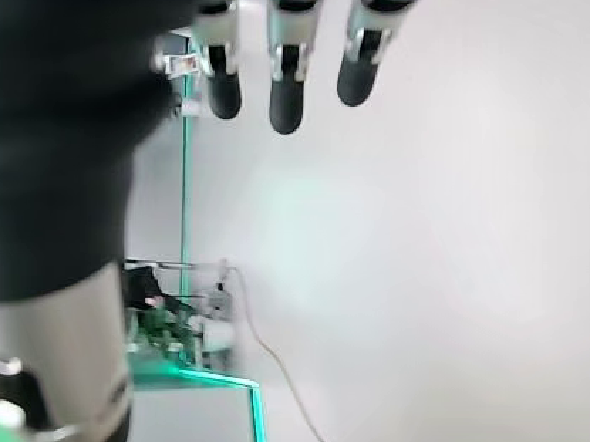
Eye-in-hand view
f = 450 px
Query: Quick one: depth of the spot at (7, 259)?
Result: 60 millimetres
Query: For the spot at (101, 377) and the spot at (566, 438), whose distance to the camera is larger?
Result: the spot at (566, 438)
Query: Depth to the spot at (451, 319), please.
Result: 1233 millimetres
